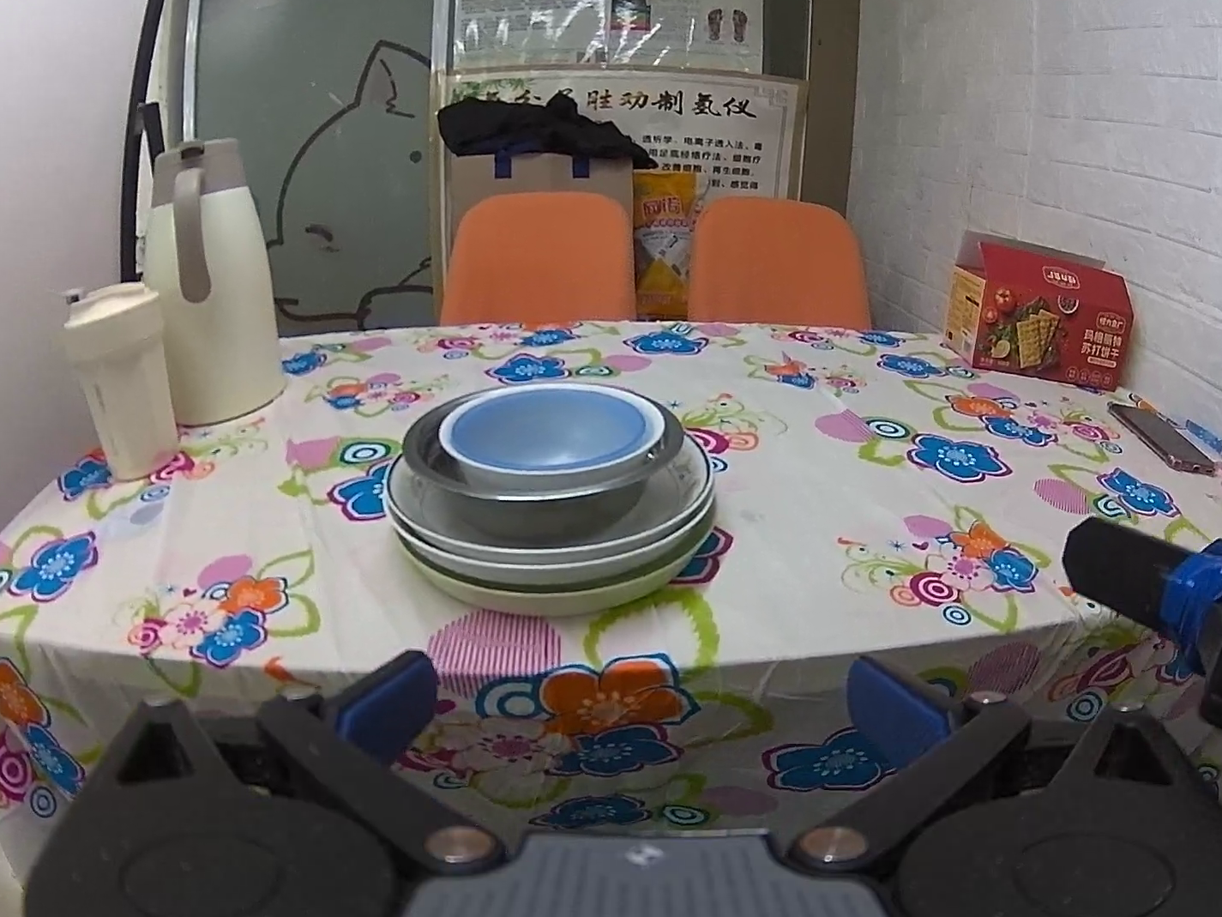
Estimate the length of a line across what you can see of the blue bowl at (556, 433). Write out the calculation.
Real size ≈ 11.1 cm
Opposite edges: (439, 436), (661, 436)
Apparent size = 661 - 439 = 222 px
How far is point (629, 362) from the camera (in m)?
0.623
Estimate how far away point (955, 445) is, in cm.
48.0
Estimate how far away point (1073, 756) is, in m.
0.070
